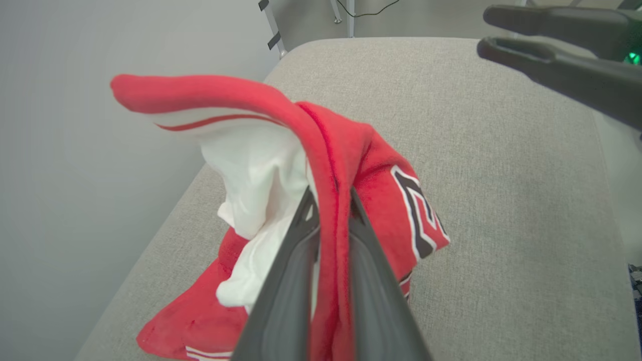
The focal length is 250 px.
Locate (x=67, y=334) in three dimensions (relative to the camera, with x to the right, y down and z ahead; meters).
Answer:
(-0.442, 0.286, 0.396)

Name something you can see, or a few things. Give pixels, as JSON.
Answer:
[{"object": "garment", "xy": [380, 165]}]

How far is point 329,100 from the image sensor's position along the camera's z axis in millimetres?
376

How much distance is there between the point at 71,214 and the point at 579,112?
0.727m

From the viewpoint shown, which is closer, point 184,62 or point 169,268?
point 169,268

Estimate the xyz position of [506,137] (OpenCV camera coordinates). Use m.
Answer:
(0.218, -0.040, 0.281)

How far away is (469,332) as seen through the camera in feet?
0.605

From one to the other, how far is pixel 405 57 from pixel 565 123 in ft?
0.786

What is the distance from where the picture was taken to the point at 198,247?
0.878 ft

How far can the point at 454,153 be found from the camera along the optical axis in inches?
10.95

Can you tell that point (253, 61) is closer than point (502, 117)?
No

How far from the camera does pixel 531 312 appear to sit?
0.615ft

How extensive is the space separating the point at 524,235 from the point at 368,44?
15.57 inches

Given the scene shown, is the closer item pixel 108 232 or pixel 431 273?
pixel 431 273

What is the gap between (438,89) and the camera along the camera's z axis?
0.345 m

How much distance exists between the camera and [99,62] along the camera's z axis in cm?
34.7

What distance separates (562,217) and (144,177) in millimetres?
614

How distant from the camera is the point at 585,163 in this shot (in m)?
0.250
